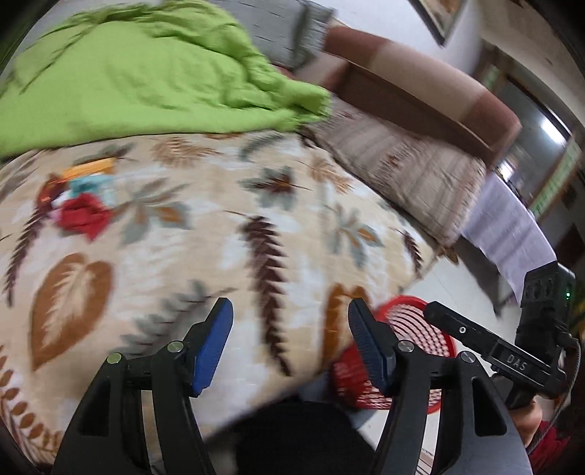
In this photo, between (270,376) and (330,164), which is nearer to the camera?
(270,376)

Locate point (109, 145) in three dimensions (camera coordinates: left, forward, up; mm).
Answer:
(404, 340, 218)

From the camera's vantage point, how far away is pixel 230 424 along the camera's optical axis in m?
0.168

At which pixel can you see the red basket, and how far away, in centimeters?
(421,329), 36.0 centimeters

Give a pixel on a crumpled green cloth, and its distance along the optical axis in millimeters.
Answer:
(139, 80), 363 millimeters

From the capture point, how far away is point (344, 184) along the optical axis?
1.816 ft

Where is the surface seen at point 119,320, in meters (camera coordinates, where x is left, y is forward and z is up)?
(0.177, 0.170, -0.079)

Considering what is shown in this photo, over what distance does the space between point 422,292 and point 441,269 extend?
407 mm

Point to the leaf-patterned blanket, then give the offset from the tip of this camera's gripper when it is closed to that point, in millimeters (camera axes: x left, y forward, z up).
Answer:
(226, 227), offset (93, 185, 58)

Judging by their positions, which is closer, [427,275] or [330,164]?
[330,164]

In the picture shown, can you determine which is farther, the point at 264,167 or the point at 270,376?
the point at 264,167

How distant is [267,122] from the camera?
0.598 metres

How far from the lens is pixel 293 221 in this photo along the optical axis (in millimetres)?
378

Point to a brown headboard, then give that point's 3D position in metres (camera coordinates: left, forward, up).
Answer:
[421, 72], at (-0.461, 0.524, 0.608)

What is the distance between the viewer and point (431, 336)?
34.5 cm

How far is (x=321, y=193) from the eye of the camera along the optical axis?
47.4cm

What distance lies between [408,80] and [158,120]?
81.5 centimetres

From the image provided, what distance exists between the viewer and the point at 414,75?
21.40 inches

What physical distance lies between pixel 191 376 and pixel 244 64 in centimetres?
80.2

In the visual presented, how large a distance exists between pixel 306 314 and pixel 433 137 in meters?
0.746

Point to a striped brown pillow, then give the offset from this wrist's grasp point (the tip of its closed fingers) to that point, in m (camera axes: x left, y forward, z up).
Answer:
(412, 172), offset (-0.347, 0.422, 0.238)

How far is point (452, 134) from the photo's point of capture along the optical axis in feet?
1.783
